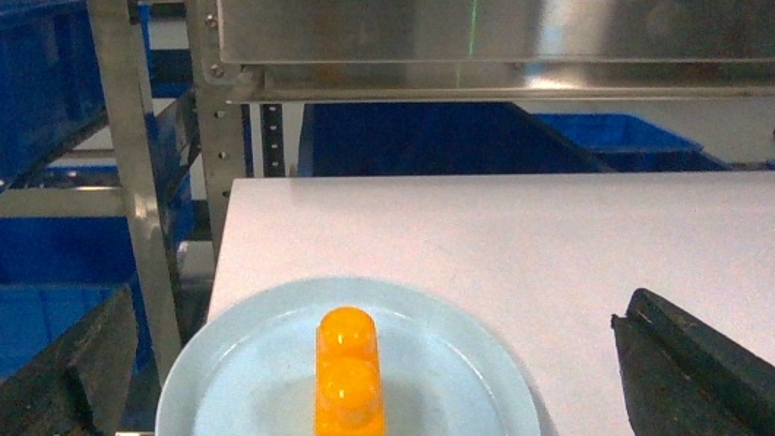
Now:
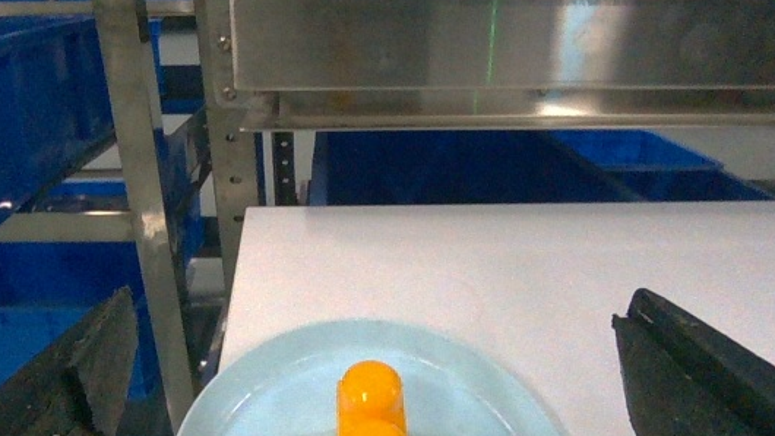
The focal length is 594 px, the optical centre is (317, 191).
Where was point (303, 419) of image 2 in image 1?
[286, 367]
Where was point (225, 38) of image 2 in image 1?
[212, 16]
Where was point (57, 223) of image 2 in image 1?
[50, 198]
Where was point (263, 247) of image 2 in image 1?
[249, 216]
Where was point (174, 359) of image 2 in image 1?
[165, 333]
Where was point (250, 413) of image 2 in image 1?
[236, 362]
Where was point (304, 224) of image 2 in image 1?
[290, 194]
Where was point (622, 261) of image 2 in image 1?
[591, 227]
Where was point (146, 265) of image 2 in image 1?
[138, 242]
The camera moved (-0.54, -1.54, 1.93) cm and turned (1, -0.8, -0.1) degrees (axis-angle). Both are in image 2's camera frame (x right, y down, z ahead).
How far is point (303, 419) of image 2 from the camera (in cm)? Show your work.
Same point in image 1: (286, 367)
Lens distortion: small
Without the rotation = (286, 367) rotated by (-1, 0.8, 0.1) degrees = (294, 378)
Parallax in y = 378 - 419 = -41 px
Pixels from centre = 378 - 191 = 187 px
Depth = (focal length × move down - pixels from centre × move ahead) / parallax = (594 × (-1.54) - 187 × 1.93) / (-41) = (-914.76 - 360.91) / (-41) = -1275.67 / (-41) = 31.1 cm
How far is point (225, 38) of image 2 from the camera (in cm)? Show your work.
Same point in image 1: (212, 16)
Lens distortion: small
Without the rotation = (212, 16) rotated by (-1, 0.8, 0.1) degrees = (221, 27)
Parallax in y = 27 - 38 = -11 px
Pixels from centre = 27 - 191 = -164 px
Depth = (focal length × move down - pixels from centre × move ahead) / parallax = (594 × (-1.54) - (-164) × 1.93) / (-11) = (-914.76 - (-316.52)) / (-11) = -598.24 / (-11) = 54.4 cm
